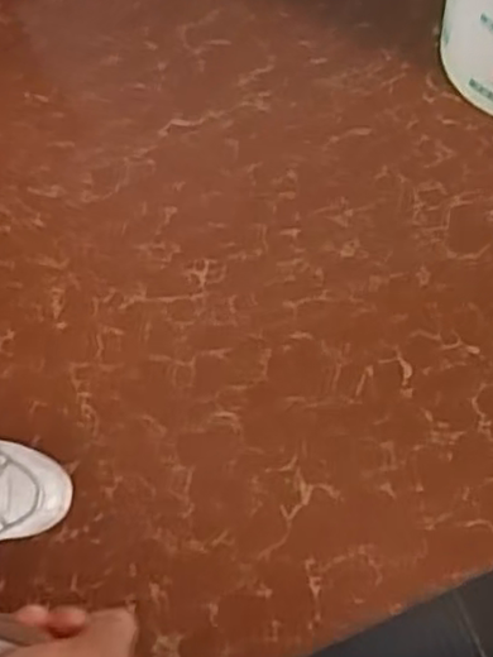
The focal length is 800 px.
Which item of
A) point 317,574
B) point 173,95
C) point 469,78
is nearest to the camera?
point 317,574

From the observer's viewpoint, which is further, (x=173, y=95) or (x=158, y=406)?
(x=173, y=95)

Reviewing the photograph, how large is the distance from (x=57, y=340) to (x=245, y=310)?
21.5 centimetres

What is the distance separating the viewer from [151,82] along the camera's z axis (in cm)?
101.9

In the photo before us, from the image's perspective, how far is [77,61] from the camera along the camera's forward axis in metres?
1.041

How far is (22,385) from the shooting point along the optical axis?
3.037 feet

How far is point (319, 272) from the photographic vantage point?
0.929 m

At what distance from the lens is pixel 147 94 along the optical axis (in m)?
1.018

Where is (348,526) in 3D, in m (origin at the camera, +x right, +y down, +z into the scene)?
(0.105, 0.197, 0.850)

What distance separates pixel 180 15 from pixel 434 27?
34.2 cm

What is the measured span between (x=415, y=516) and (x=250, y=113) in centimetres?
51.7

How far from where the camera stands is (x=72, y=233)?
977 mm

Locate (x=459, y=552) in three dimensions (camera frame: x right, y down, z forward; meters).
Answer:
(0.214, 0.220, 0.830)

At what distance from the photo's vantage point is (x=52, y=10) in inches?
42.61

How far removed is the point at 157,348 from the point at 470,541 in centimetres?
38.9

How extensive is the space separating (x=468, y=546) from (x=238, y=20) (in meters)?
0.701

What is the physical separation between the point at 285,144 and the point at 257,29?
177 mm

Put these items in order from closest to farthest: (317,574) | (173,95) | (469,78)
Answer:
(317,574), (469,78), (173,95)

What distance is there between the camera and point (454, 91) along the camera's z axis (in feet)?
3.197

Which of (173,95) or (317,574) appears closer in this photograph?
(317,574)

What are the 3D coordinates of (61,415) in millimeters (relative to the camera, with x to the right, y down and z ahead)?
(-200, 90, 913)

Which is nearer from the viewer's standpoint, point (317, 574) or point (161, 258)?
point (317, 574)

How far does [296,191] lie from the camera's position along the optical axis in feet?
3.167
